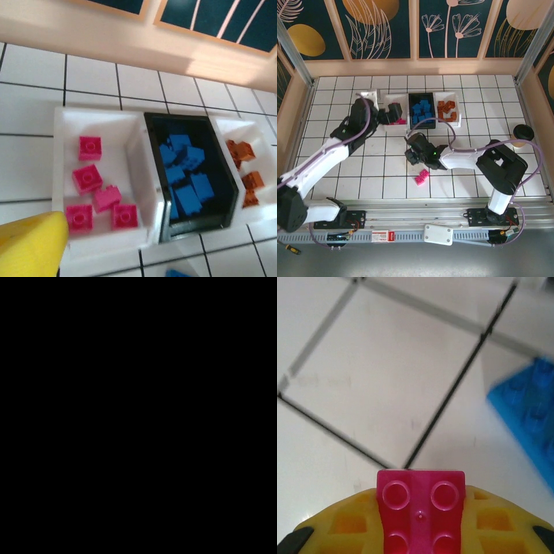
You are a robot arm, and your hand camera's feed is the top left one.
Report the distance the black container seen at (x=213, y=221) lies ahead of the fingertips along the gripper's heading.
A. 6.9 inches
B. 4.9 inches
A
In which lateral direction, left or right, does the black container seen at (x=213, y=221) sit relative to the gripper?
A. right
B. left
A
